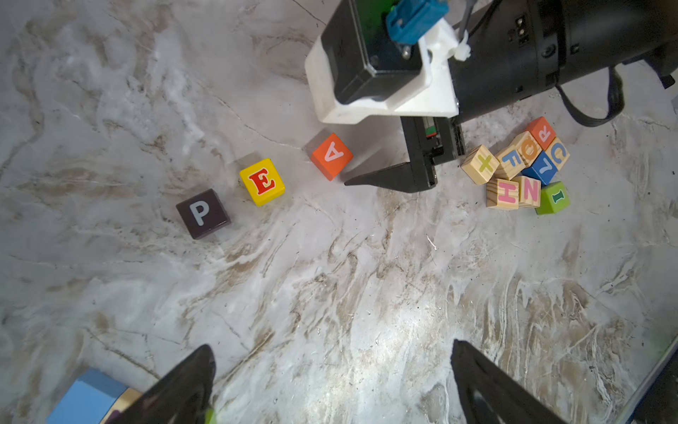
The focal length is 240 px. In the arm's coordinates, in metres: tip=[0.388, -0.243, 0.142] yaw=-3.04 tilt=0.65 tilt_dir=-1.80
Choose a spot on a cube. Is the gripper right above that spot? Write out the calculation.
Cube: pixel (331, 156)
Spot straight below the gripper: (301, 300)
Offset right in the picture ≈ 0.024 m
Offset up in the picture ≈ 0.123 m
Picture right, in the arm's axes = (cos(yaw), sin(yaw)) = (cos(-3.04), sin(-3.04)) = (-0.995, -0.101)
Picture up, in the arm's axes = (-sin(yaw), cos(yaw)) = (0.101, -0.995)
Move = offset right × picture right + offset up × picture up = 0.024 × (-0.995, -0.101) + 0.123 × (0.101, -0.995) = (-0.011, -0.125) m
New position = tip + move = (0.388, -0.243) + (-0.011, -0.125) = (0.377, -0.368) m
Length of the move = √((-0.011)² + (-0.125)²) = 0.125 m
Lined up (within 0.02 m)? 0.125 ≥ 0.02, so no
